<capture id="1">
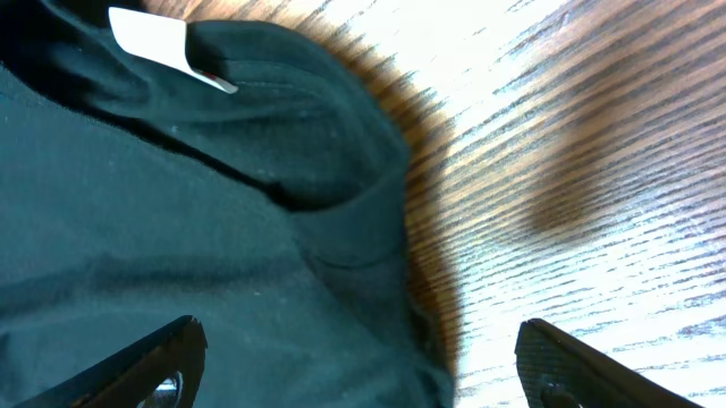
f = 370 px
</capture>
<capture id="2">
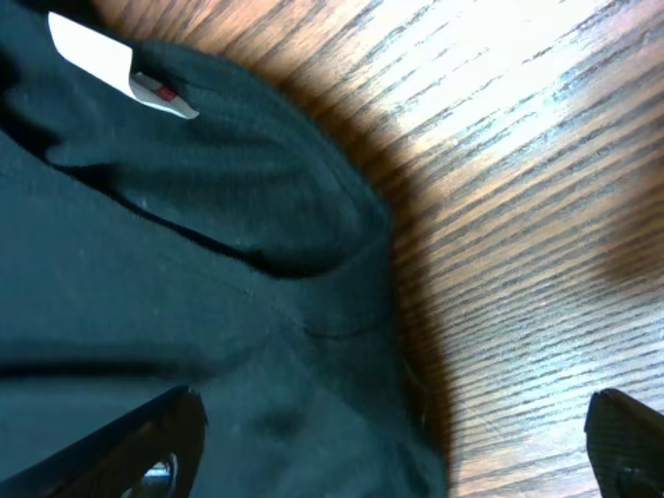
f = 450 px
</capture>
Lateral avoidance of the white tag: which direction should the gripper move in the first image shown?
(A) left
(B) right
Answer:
(B) right
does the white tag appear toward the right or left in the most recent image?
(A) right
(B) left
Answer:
(B) left
